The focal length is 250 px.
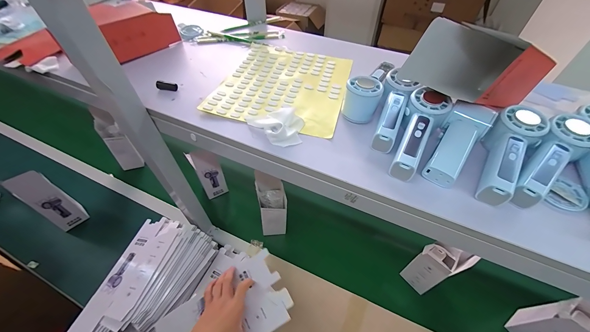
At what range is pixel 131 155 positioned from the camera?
92.7 cm

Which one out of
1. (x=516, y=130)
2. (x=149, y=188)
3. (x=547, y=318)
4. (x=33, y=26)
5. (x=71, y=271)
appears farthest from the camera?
(x=149, y=188)

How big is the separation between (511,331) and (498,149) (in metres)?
0.585

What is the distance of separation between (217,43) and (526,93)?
24.48 inches

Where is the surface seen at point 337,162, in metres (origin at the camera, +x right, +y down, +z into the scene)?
(0.065, -0.006, 0.388)

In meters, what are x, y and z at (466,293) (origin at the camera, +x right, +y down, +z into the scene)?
(0.479, 0.356, 0.701)

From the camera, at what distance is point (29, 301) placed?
69.1 cm

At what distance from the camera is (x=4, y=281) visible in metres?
0.655

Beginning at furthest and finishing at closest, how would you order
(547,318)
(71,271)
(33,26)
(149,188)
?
(149,188) → (71,271) → (33,26) → (547,318)

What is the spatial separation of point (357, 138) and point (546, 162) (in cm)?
24.0

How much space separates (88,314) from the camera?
1.881 feet

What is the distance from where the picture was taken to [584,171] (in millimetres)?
339

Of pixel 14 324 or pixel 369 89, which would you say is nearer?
pixel 369 89

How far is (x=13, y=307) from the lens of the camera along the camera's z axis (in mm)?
673

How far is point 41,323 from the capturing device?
748mm

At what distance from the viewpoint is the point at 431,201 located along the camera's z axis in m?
0.356

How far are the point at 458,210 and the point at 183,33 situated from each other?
688 mm

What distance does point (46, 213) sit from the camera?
72.4cm

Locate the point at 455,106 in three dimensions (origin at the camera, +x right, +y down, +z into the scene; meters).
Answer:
(0.239, -0.089, 0.374)

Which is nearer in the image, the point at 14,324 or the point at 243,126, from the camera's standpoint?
the point at 243,126

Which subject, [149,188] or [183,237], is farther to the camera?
[149,188]

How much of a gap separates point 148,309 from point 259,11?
77.0 centimetres

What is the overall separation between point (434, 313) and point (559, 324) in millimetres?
271
